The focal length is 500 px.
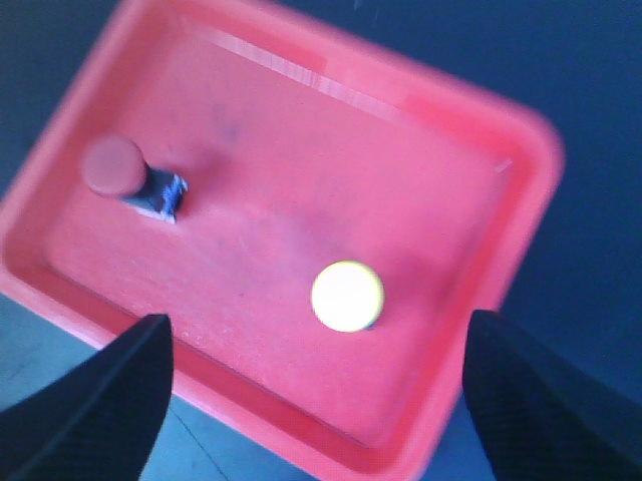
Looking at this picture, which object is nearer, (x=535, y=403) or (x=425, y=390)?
(x=535, y=403)

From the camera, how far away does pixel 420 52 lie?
1.217ft

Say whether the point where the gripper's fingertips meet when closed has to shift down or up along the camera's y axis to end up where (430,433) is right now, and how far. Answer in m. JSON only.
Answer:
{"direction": "down", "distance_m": 0.091}

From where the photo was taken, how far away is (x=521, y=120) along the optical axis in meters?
0.32

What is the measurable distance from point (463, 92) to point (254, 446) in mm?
271

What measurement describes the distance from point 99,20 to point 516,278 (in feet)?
1.23

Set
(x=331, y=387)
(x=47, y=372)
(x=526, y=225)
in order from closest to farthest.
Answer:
(x=526, y=225) < (x=331, y=387) < (x=47, y=372)

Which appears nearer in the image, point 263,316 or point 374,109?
point 263,316

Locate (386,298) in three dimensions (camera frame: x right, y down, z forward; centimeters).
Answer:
(4.5, 5.0, 33.7)

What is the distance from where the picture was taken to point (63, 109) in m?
0.35

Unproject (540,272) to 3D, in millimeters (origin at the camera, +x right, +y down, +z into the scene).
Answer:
(146, 32, 331)

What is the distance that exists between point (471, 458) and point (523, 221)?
15.1 centimetres

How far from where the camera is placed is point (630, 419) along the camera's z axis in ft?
0.24

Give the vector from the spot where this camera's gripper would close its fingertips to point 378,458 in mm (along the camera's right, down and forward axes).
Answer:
(36, 114, 187)

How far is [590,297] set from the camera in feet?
1.07

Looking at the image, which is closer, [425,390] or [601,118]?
[425,390]

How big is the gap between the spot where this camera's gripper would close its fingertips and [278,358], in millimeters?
226

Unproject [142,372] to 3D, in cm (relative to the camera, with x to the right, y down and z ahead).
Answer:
(-3.5, 2.9, 9.8)

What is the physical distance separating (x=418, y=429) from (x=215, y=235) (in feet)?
0.61

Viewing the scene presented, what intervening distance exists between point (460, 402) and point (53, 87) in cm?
38.2

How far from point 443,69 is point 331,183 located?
0.390ft

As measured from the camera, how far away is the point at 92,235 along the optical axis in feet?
1.20

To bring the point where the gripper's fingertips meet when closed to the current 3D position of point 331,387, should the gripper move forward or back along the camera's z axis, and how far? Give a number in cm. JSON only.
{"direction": "forward", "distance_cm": 20.9}

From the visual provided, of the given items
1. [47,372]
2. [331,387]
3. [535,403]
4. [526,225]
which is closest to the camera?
[535,403]

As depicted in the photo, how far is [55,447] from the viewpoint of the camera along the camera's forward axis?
0.221 feet

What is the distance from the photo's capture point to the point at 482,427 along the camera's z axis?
0.11 m

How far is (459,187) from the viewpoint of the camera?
1.143ft
